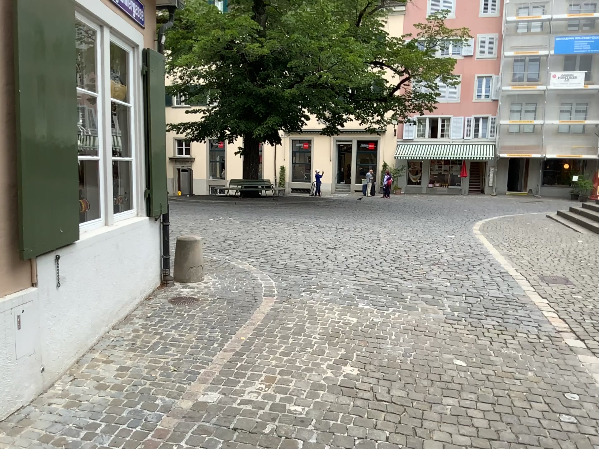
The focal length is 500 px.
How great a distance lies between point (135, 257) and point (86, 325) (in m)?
1.08

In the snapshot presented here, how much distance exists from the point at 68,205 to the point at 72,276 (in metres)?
0.46

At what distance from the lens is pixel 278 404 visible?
293 centimetres

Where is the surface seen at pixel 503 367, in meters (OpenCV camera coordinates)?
(1.55, 1.06, 3.70)

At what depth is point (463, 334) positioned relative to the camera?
14.4ft

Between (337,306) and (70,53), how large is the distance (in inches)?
128

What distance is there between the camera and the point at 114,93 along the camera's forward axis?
397 cm

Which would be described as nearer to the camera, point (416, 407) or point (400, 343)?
point (416, 407)

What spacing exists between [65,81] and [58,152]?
406 mm

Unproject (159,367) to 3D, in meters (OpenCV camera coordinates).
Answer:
(-0.90, 0.94, 3.30)

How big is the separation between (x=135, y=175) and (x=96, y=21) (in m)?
1.40

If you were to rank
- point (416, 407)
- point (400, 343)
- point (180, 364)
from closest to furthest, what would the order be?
point (416, 407)
point (180, 364)
point (400, 343)

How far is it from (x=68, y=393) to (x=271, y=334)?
166 cm

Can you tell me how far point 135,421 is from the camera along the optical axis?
2.64 metres

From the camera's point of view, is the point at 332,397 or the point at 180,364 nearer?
the point at 332,397

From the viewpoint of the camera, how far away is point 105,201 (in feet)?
12.9

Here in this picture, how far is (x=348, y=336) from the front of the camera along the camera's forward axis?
4156 millimetres

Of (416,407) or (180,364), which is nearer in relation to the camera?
(416,407)

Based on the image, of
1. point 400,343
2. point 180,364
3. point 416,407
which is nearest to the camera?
point 416,407

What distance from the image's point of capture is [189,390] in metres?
3.02

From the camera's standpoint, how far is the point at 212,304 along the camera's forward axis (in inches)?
186

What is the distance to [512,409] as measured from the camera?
3.03m

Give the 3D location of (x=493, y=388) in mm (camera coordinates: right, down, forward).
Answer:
(1328, 1091, 3318)
